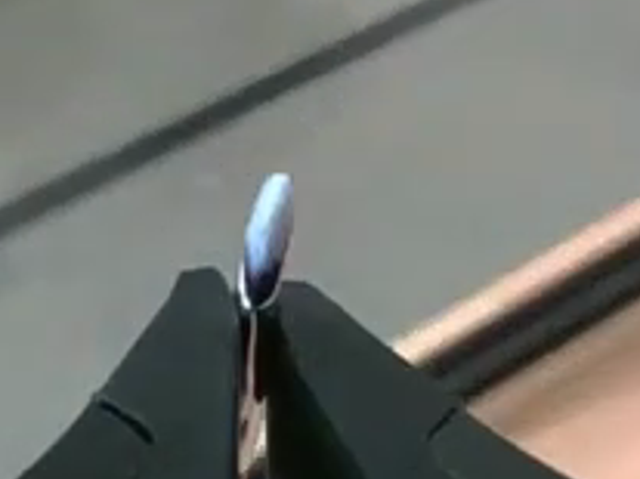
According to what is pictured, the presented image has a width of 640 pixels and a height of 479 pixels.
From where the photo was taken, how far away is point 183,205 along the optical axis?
1.70 metres

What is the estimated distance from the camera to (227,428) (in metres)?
0.07

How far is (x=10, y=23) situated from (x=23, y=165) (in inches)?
18.46

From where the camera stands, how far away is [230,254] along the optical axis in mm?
1613

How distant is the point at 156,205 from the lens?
1.70 metres

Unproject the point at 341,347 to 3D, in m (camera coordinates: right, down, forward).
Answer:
(0.001, 0.009, 0.089)

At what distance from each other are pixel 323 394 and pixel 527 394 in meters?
0.37

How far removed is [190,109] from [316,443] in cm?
181.4

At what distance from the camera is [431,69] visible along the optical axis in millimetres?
1878

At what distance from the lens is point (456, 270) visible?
156.2cm

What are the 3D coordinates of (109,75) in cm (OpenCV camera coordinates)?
(-42.3, -32.7, 195.2)

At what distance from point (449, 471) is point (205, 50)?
1.96 meters

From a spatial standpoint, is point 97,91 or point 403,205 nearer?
point 403,205

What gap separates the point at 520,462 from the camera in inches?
2.81

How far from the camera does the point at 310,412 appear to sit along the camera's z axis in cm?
8.0

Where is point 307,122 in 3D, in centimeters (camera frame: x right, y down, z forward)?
(-2.9, -21.2, 180.8)

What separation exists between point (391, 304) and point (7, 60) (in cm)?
101.1

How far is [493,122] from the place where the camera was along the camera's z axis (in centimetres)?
176.8

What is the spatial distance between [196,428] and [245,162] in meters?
1.69
